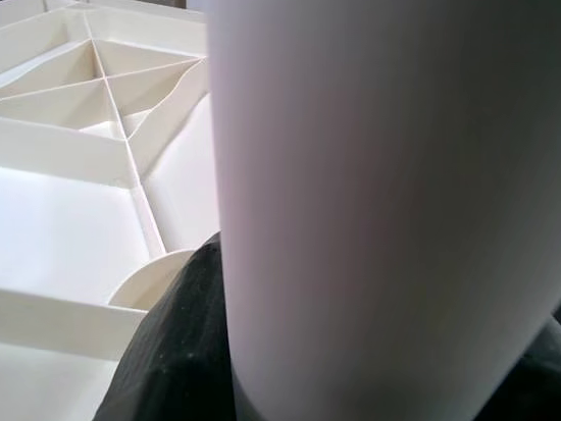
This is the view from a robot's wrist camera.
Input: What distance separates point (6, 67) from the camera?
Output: 0.336m.
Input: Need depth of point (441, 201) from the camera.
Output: 0.043m.
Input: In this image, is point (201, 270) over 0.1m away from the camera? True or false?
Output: False.
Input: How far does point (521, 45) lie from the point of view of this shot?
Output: 0.036m.
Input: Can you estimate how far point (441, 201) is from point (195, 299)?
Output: 0.038m.
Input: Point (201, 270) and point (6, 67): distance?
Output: 0.362m.
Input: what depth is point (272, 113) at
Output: 0.046m.
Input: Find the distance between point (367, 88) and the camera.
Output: 0.040m.
